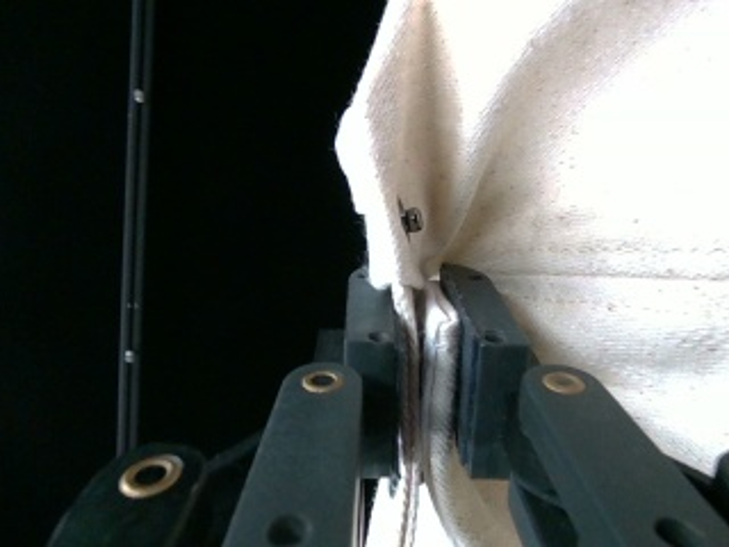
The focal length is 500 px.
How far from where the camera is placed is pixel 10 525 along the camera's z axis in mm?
1081

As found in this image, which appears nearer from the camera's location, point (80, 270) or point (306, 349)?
point (80, 270)

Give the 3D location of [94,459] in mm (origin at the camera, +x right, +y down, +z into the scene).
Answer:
(-612, 422, 1128)

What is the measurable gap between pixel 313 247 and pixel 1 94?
2.330 ft

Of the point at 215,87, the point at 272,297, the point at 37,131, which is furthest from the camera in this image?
the point at 272,297

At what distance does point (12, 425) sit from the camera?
1.053 m

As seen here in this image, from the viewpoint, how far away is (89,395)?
3.618 feet

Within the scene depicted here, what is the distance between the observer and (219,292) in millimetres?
1196

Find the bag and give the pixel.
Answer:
[420, 283]

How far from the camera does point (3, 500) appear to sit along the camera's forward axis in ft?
3.506

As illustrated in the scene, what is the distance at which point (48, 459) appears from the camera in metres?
1.090

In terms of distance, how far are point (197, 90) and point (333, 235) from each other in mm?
469

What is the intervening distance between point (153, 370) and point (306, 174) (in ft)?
1.943

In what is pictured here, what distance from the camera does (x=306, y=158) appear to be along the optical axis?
1243 mm

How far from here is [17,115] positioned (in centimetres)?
97.6

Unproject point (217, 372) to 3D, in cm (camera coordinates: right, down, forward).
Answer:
(-35.9, 24.3, 122.0)

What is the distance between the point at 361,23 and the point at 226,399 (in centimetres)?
101.1

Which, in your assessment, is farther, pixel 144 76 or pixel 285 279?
pixel 285 279
